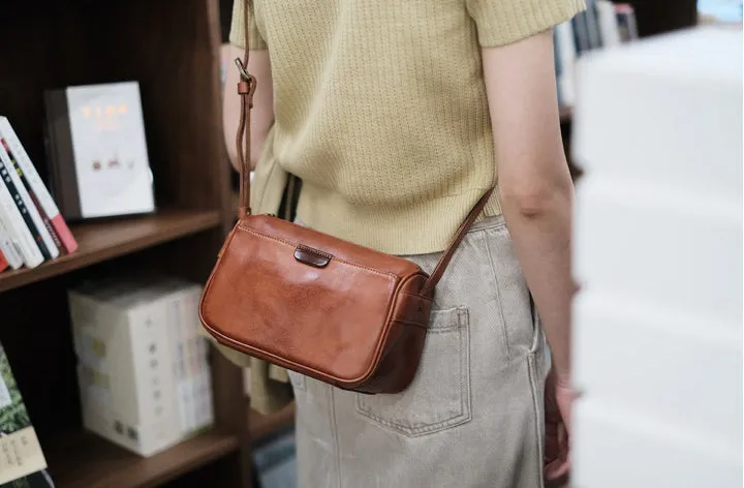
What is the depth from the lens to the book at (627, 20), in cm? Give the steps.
Edge pixels: (622, 3), (631, 41)
Actual span across the line of sight: about 11.4 cm
Apparent span = sqrt((631 - 622)^2 + (41 - 3)^2) = 39 px
Focal length: about 900 px
Distance from the camera = focal length * actual span / apparent span = 900 * 11.4 / 39 = 263.1 cm
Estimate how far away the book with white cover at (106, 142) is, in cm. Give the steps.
Edge pixels: (89, 84), (105, 217)
Actual span across the line of sight: about 23.8 cm
Apparent span = sqrt((105 - 89)^2 + (217 - 84)^2) = 134 px
Distance from the camera = focal length * actual span / apparent span = 900 * 23.8 / 134 = 159.9 cm
